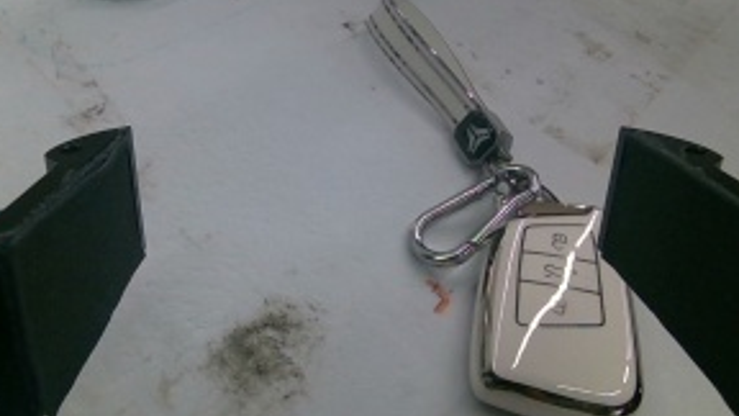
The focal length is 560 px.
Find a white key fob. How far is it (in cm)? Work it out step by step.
Position in the image: (558, 373)
Edge pixels: (475, 317), (632, 317)
Size in pixels = 632 - 475 = 157 px
Actual size ≈ 4.1 cm
Depth = focal length * actual size / size in pixels = 560 * 4.1 / 157 = 14.6 cm
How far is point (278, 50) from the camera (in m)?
0.244
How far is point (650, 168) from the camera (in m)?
0.091
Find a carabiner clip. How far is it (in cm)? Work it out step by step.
Position in the image: (511, 181)
Edge pixels: (416, 256), (538, 175)
Size in pixels = sqrt((538 - 416)^2 + (256 - 175)^2) = 146 px
Actual size ≈ 4.7 cm
Depth = focal length * actual size / size in pixels = 560 * 4.7 / 146 = 18.0 cm
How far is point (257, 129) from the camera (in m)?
0.210
